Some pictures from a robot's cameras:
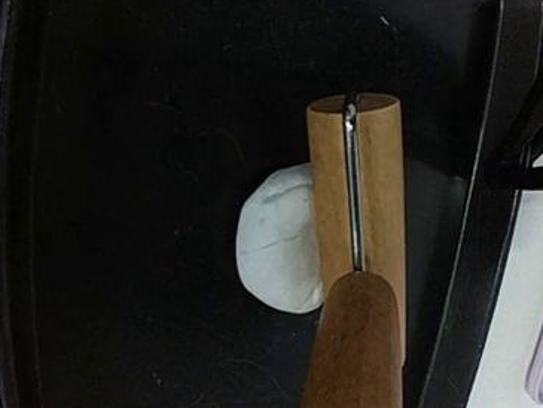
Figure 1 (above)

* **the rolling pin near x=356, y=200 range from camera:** 14.8 cm
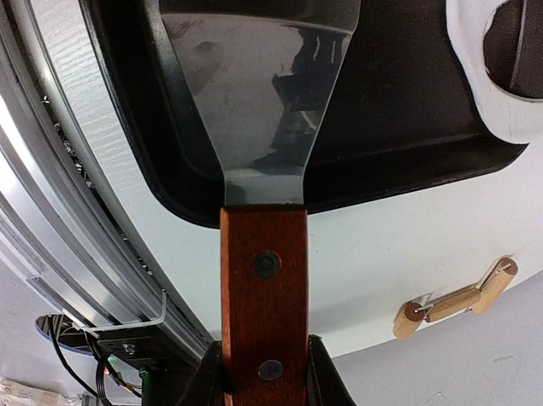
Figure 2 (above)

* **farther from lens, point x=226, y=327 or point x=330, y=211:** Point x=330, y=211
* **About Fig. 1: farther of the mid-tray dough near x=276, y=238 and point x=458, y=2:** Point x=458, y=2
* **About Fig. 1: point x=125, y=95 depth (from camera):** 15.8 cm
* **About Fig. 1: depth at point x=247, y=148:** 18.6 cm
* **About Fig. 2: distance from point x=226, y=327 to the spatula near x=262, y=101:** 5.8 cm
